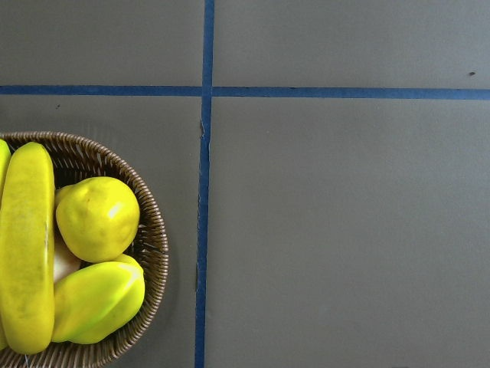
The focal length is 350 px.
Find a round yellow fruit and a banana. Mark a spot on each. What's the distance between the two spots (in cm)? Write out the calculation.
Round yellow fruit: pixel (97, 218), depth ≈ 28.6 cm
Banana: pixel (27, 244), depth ≈ 27.5 cm
Gap across the image ≈ 5.4 cm
Depth gap = 28.6 − 27.5 = 1.1 cm
Total distance = √(gap across the image² + depth gap²) = √(5.4² + 1.1²) = 5.5 cm
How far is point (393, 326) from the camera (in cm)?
35.1
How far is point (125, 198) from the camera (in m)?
0.304
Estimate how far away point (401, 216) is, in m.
0.347
